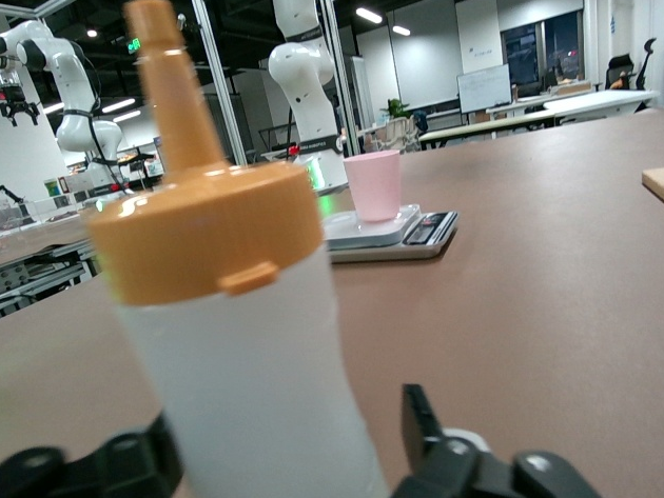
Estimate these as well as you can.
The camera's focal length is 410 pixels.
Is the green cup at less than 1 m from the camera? The camera can't see the green cup from here.
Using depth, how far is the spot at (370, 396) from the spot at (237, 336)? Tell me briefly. Straight line: 0.195 m.
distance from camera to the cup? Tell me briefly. Roughly 0.512 m from the viewpoint.
